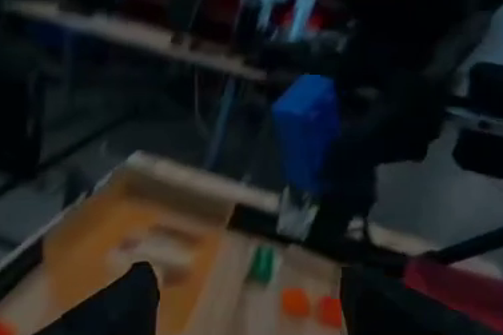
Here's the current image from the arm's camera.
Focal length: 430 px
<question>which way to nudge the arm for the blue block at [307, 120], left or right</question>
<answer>right</answer>
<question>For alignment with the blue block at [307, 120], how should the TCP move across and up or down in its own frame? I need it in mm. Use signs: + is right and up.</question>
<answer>37, 23</answer>
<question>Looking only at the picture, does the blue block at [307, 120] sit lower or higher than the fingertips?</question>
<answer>higher</answer>
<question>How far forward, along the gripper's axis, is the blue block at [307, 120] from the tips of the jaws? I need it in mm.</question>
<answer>133</answer>
